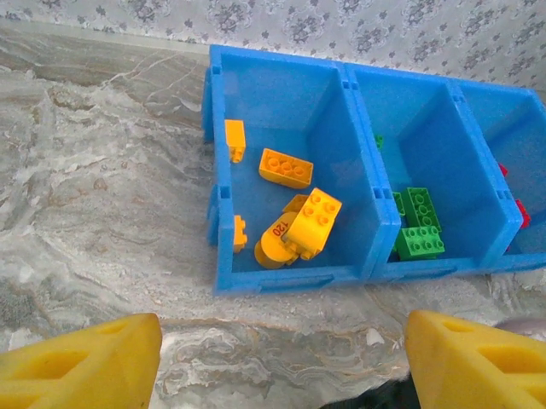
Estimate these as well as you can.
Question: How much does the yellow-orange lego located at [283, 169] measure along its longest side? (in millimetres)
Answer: approximately 66 millimetres

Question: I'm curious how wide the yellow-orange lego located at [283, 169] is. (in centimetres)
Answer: approximately 3.7 centimetres

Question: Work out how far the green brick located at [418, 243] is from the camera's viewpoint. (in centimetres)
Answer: approximately 36.6 centimetres

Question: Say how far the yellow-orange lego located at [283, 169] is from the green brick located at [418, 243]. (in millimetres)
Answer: approximately 174 millimetres

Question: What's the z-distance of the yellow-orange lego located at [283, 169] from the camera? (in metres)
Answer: approximately 0.403 metres

